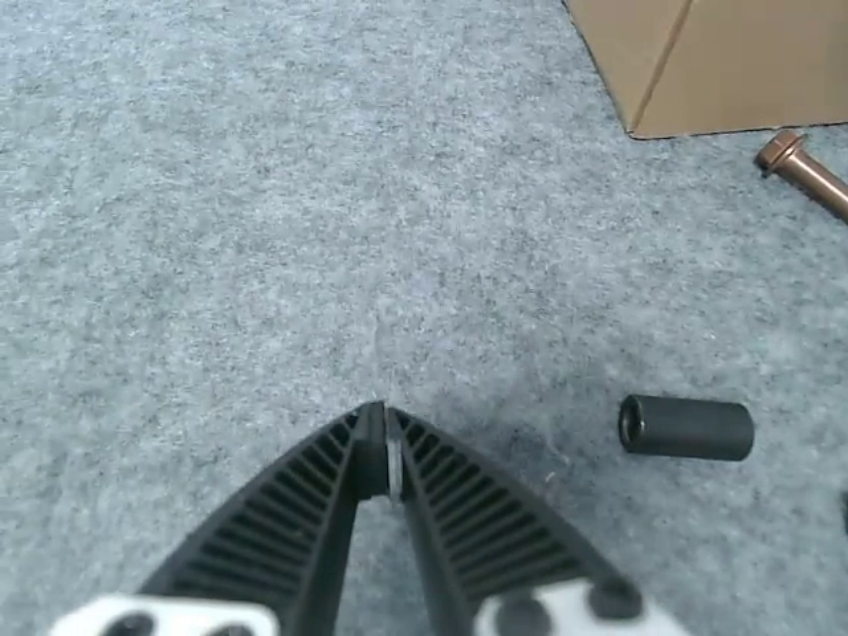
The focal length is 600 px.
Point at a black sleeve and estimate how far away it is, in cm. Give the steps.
Location: (687, 429)
Opposite edges: (684, 458), (688, 400)
Size in the image = √((688 − 684)² + (458 − 400)²) = 58 px
Physical size ≈ 1.7 cm
Depth = focal length × physical size ÷ size in the image = 600 × 1.7 ÷ 58 = 17.6 cm
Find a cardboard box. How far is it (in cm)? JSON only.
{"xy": [702, 58], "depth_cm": 22.6}
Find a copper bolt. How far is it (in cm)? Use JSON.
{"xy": [802, 170], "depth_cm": 23.9}
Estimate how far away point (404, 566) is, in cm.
16.8
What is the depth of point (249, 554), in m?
0.084
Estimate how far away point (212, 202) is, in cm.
22.9
